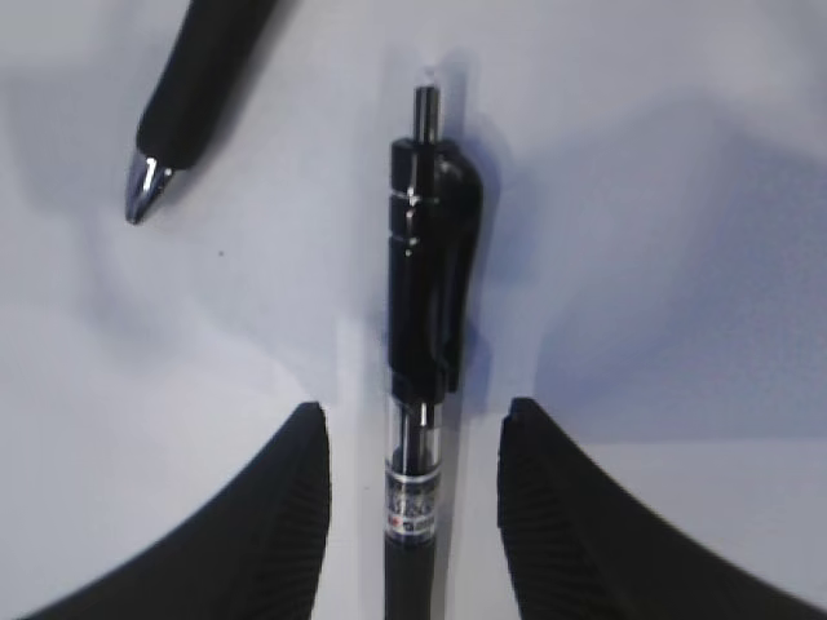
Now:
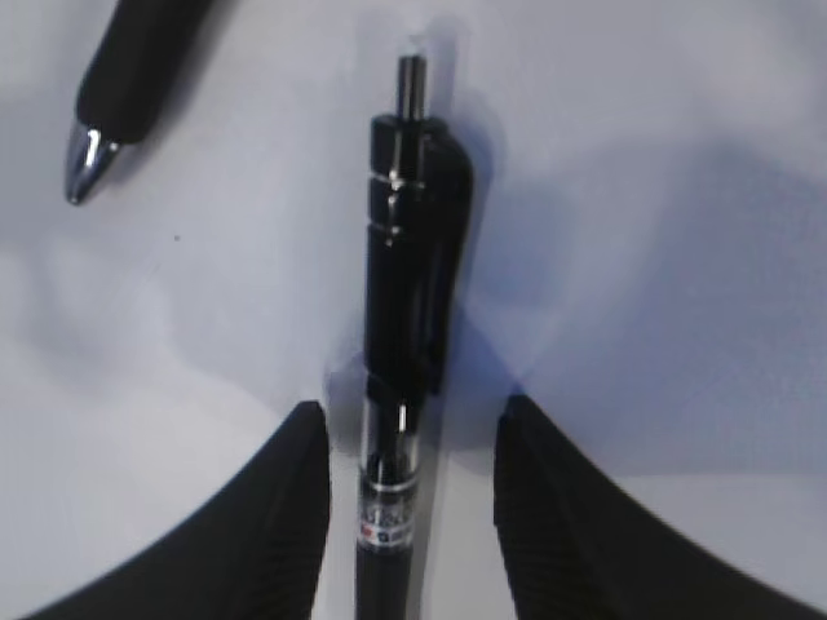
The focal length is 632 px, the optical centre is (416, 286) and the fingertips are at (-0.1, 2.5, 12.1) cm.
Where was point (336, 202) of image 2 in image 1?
[362, 217]
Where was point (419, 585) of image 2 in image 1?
[444, 572]
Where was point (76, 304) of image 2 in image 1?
[132, 311]
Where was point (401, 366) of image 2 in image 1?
[421, 365]
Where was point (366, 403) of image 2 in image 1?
[390, 400]
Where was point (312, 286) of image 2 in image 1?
[341, 293]
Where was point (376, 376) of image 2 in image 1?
[399, 375]
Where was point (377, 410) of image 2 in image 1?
[401, 406]
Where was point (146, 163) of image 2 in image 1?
[196, 185]
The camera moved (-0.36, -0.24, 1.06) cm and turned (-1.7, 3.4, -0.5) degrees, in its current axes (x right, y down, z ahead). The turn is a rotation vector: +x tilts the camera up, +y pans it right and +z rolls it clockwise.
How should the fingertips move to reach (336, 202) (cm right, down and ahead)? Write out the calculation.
Match in image 1: (362, 217)
Lens distortion: small
Without the rotation = (362, 217) rotated by (1.7, -3.4, 0.5) degrees = (324, 197)
Disparity in x = 324 − 336 = -12 px
Pixels from centre = 324 − 416 = -92 px
Depth = (focal length × move right − pixels from centre × move ahead) / disparity = (632 × (-0.36) − (-92) × 1.06) / (-12) = (-227.52 − (-97.52)) / (-12) = -130 / (-12) = 10.8 cm
Right of the camera = (x − centre x) × depth / focal length = (336 − 416) × 10.8 / 632 = -1.4 cm
Down from the camera = (y − centre y) × depth / focal length = (202 − 286) × 10.8 / 632 = -1.4 cm
From the fingertips = (right, down, depth) − fingertips = (-1.4, -1.4, 10.8) − (-0.1, 2.5, 12.1) = (-1.3, -3.9, -1.3) cm
Would the fingertips close on that exact spot? no
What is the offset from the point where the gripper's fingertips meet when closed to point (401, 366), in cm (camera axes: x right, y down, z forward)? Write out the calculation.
Match in image 1: (421, 365)
Lens distortion: small
Without the rotation = (421, 365) rotated by (1.7, -3.4, 0.5) degrees = (383, 346)
Disparity in y = 346 − 366 = -20 px
Pixels from centre = 346 − 286 = 60 px
Depth = (focal length × move down − pixels from centre × move ahead) / disparity = (632 × (-0.24) − 60 × 1.06) / (-20) = (-151.68 − 63.6) / (-20) = -215.28 / (-20) = 10.8 cm
Right of the camera = (x − centre x) × depth / focal length = (401 − 416) × 10.8 / 632 = -0.3 cm
Down from the camera = (y − centre y) × depth / focal length = (366 − 286) × 10.8 / 632 = 1.4 cm
From the fingertips = (right, down, depth) − fingertips = (-0.3, 1.4, 10.8) − (-0.1, 2.5, 12.1) = (-0.2, -1.1, -1.3) cm
Would the fingertips close on that exact spot? maybe
